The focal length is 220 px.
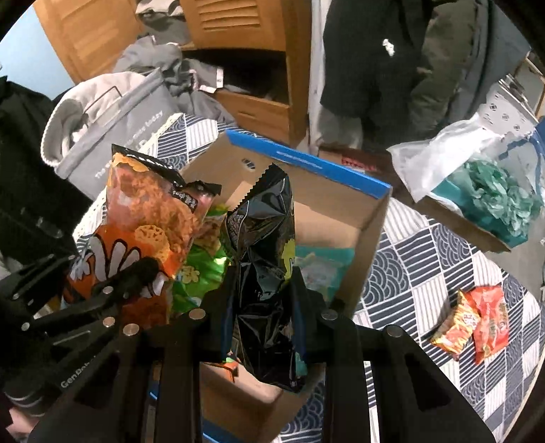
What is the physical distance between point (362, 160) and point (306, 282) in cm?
61.6

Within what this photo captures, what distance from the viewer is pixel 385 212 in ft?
0.643

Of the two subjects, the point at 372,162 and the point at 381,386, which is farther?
the point at 372,162

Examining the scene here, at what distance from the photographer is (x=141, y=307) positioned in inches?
4.84

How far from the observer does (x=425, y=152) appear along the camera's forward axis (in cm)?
34.2

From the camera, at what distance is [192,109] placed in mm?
697

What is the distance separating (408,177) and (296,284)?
1.350 feet

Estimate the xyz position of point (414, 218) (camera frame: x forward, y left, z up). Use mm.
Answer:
(286, -218, 3)

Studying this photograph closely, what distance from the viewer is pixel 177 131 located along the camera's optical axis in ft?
1.438

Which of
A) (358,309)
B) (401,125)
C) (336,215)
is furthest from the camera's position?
(401,125)

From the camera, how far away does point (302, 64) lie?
54.5cm

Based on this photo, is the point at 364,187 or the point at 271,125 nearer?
the point at 364,187

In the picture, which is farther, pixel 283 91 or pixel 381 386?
pixel 283 91

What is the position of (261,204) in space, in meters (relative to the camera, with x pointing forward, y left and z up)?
(0.109, 0.005, 0.009)

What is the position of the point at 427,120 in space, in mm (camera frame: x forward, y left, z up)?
(328, -319, 202)

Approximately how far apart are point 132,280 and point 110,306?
3.1 centimetres

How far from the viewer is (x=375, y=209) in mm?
243

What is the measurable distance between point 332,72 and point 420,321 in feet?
1.639

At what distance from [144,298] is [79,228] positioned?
40.1 centimetres

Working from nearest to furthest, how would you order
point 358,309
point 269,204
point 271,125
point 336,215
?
point 269,204 → point 358,309 → point 336,215 → point 271,125

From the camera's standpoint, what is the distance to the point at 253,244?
0.337 ft

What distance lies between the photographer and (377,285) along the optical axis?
0.259 meters

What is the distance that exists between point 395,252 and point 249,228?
0.254m
